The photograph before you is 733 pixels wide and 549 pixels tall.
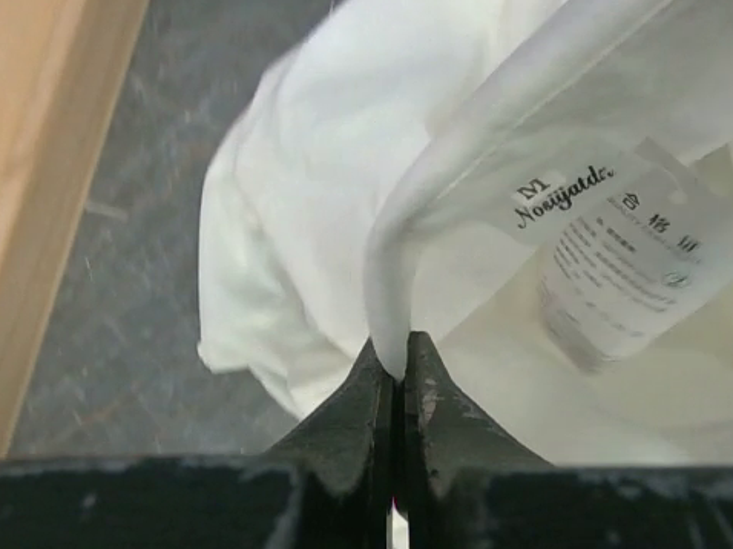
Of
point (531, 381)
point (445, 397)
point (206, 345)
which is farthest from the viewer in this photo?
point (206, 345)

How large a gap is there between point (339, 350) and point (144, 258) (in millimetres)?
155

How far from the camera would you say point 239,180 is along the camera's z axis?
13.80 inches

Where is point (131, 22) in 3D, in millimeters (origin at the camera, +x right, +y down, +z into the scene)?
(-155, -167, 404)

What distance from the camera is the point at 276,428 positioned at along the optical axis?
36.3 cm

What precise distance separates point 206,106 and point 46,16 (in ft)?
0.444

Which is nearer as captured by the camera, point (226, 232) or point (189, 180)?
point (226, 232)

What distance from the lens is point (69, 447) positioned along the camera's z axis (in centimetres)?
38.6

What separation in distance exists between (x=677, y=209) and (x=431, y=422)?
0.313 ft

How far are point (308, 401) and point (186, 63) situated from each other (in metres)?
0.236

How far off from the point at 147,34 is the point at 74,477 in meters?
0.434

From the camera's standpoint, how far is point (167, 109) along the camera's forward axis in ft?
1.318

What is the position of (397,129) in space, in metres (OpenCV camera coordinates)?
(0.015, -0.066, 0.272)

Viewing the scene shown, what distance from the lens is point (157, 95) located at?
0.404m

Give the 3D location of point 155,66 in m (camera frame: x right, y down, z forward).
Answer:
(-0.140, -0.139, 0.407)

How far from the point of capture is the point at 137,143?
403mm

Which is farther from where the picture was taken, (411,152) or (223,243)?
(223,243)

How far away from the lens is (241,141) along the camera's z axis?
36.1cm

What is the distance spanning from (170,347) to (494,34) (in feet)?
0.877

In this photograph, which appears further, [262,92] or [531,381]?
[262,92]

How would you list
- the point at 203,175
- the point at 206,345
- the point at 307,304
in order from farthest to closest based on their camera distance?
the point at 203,175, the point at 206,345, the point at 307,304

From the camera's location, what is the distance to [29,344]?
389 mm

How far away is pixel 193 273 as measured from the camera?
38.4cm
